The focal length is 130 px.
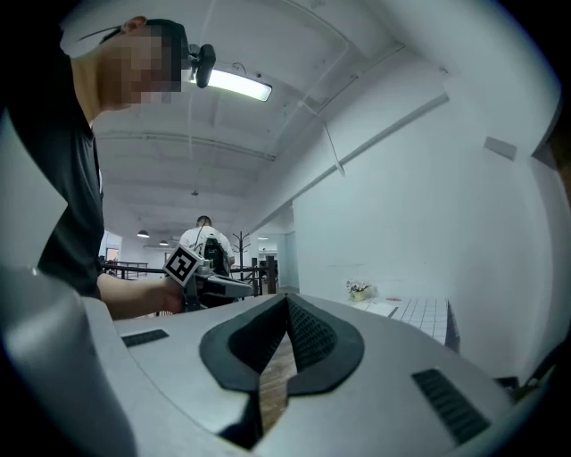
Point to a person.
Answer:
(203,240)

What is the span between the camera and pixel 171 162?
8.628 feet

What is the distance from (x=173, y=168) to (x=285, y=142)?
3.057 m

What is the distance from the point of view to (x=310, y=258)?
1.781 m

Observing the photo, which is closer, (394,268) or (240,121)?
(394,268)

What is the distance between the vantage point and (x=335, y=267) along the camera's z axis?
1398 millimetres

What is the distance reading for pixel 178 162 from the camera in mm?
2683

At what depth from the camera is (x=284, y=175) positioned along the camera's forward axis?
2532 mm

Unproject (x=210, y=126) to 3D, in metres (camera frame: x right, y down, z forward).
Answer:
(-1.424, -1.861, 1.940)

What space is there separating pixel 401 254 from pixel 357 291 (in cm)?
46.0

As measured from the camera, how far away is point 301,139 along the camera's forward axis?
2.106m

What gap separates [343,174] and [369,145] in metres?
0.414

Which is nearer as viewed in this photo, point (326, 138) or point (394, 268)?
point (394, 268)

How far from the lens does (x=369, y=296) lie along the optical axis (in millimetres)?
994

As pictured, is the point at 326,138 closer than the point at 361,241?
No

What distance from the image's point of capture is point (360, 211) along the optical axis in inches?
46.97

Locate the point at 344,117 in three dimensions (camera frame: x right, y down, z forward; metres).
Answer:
(0.698, -1.325, 1.285)

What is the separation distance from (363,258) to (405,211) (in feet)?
1.776
